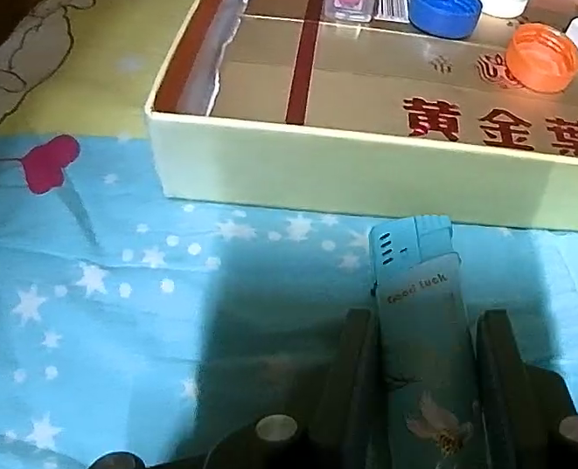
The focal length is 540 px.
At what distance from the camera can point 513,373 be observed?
9.1cm

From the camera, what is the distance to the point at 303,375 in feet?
0.42

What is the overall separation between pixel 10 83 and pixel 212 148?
10.8 centimetres

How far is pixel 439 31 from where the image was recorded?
19.6cm

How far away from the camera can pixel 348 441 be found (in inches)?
3.13

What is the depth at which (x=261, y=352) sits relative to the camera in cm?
13.0

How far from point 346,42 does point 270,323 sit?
0.384 feet

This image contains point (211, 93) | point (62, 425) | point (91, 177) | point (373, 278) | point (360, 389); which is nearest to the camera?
point (360, 389)

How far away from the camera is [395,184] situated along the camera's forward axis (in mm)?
140

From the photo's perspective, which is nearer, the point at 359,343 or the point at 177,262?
the point at 359,343

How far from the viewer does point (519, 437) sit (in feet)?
0.25

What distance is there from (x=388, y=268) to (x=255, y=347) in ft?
0.13

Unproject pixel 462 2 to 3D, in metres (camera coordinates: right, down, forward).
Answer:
(0.068, -0.096, 0.197)

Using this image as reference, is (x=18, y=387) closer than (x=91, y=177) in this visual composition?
Yes

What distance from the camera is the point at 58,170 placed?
0.16 meters

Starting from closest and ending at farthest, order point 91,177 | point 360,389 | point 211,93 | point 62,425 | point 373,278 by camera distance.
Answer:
1. point 360,389
2. point 62,425
3. point 373,278
4. point 91,177
5. point 211,93

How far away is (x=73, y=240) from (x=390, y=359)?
93 millimetres

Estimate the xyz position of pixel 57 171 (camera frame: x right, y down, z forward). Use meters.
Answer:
(-0.075, -0.018, 0.161)

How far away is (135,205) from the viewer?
154mm

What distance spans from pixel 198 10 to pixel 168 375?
0.11 meters

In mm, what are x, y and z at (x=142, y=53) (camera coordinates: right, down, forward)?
(-60, -67, 196)

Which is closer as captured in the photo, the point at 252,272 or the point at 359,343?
the point at 359,343

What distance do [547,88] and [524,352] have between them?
0.11 metres
